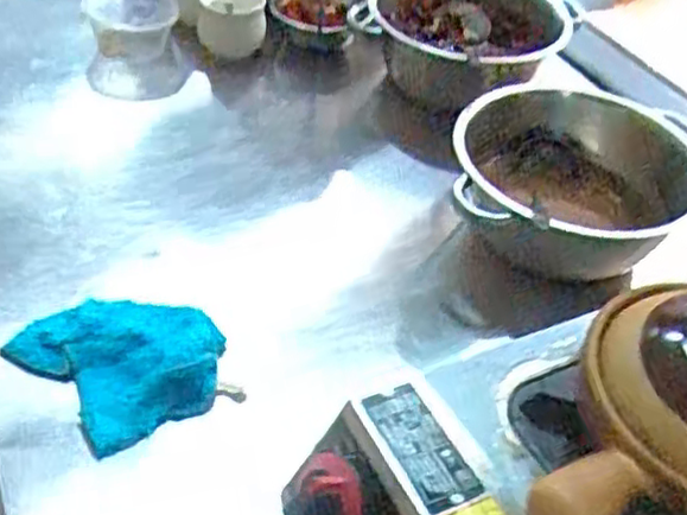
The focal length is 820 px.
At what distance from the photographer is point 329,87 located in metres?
1.159

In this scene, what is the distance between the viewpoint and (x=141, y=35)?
39.48 inches

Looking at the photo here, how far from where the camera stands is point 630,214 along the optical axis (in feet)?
2.659

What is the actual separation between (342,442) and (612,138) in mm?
472

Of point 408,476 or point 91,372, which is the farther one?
point 91,372

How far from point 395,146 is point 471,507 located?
0.618 meters

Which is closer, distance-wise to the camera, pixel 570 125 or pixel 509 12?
pixel 570 125

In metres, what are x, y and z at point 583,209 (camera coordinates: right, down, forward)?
(0.243, -0.049, 0.831)

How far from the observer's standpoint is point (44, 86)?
103.7 cm

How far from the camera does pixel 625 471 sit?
42.2cm

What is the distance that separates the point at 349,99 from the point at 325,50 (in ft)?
0.249

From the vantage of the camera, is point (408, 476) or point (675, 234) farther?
point (675, 234)

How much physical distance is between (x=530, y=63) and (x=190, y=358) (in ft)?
1.854

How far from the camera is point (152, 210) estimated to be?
812 millimetres

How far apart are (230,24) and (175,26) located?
0.072 metres

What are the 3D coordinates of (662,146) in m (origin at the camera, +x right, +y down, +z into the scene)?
(0.311, -0.108, 0.799)

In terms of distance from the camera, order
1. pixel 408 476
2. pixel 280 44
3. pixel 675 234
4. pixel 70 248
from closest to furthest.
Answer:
1. pixel 408 476
2. pixel 70 248
3. pixel 675 234
4. pixel 280 44

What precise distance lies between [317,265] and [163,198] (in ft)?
0.612

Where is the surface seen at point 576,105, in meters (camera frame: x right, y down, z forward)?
(0.236, -0.155, 0.831)

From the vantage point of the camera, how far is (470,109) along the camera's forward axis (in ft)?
2.740

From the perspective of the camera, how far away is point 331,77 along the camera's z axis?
3.749 feet

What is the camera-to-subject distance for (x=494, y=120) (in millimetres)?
846

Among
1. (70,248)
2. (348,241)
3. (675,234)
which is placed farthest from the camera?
(675,234)
